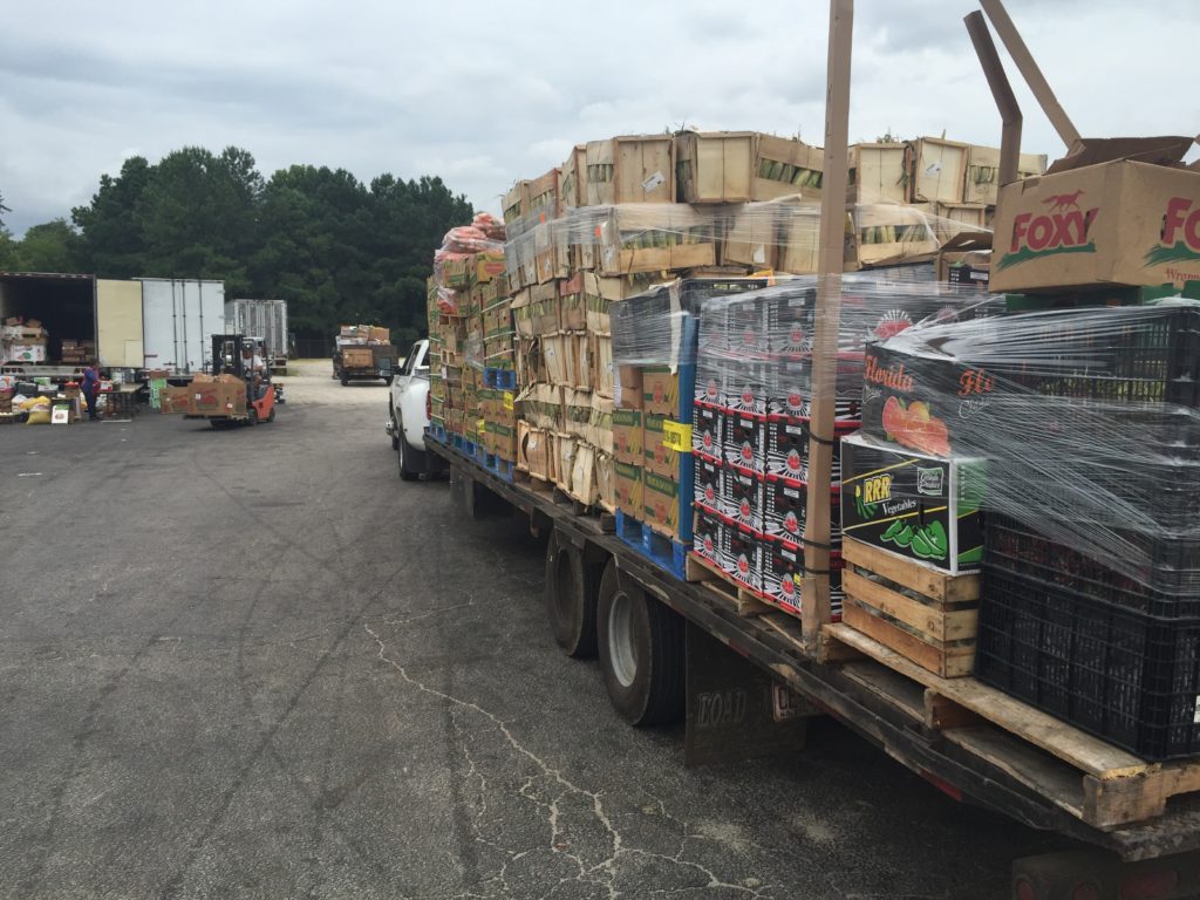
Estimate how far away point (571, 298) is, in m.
5.648
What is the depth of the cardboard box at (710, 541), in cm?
389.9
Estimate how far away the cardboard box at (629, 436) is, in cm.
468.8
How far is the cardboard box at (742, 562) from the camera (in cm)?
358.4
